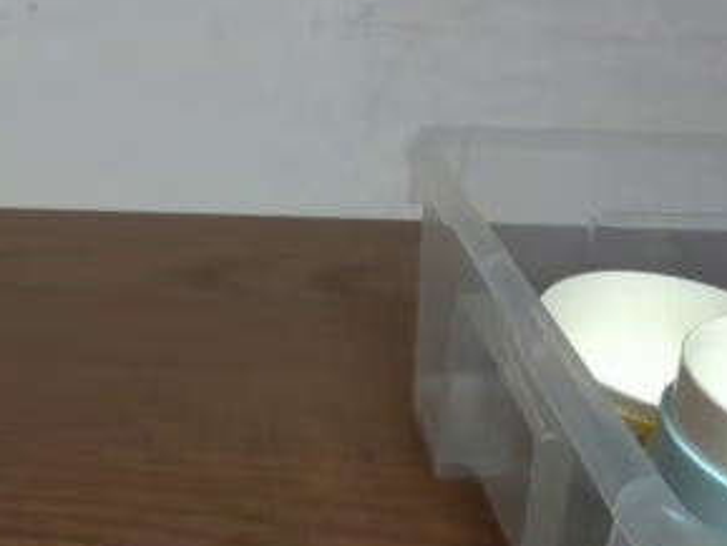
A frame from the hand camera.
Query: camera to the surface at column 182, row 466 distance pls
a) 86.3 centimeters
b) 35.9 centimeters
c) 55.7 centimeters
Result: b)
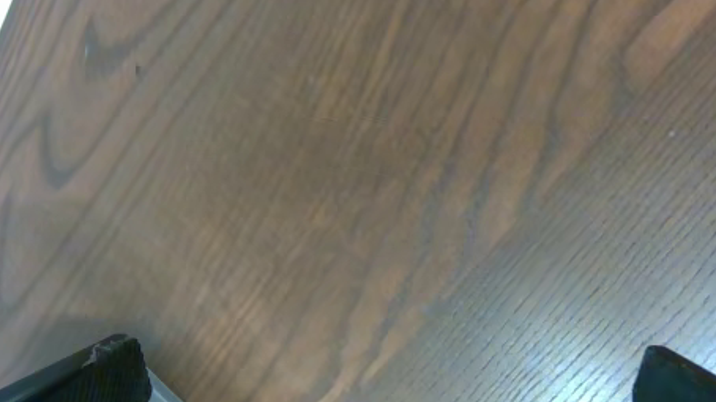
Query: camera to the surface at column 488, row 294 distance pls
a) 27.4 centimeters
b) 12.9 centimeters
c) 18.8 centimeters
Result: a)
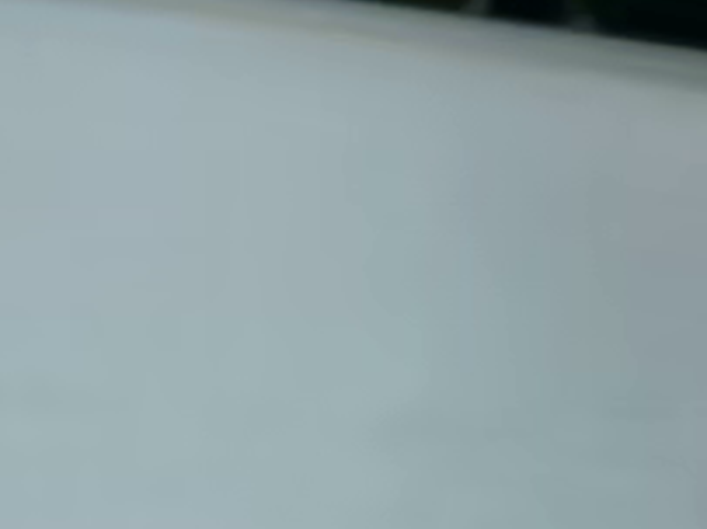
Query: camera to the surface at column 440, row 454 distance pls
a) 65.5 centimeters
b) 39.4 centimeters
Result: a)
